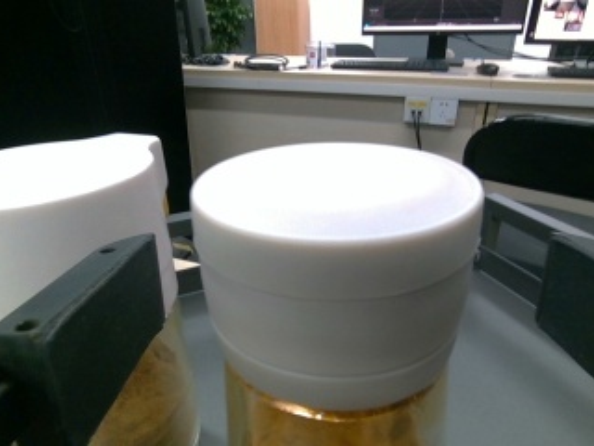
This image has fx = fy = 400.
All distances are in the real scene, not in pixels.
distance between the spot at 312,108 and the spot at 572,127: 0.95 m
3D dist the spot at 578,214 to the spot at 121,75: 1.50 m
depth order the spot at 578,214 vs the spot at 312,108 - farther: the spot at 312,108
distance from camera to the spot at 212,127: 1.72 m
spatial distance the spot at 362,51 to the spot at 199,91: 0.87 m
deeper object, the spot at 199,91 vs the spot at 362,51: the spot at 362,51
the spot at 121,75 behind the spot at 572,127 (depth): 0.60 m
